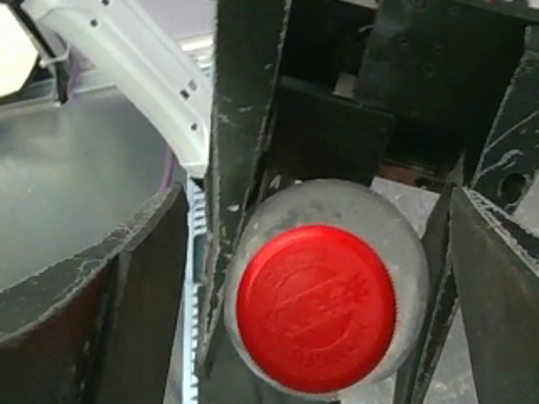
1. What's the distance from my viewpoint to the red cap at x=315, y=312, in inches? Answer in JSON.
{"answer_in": 4.9}
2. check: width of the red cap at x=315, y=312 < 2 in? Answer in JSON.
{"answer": true}
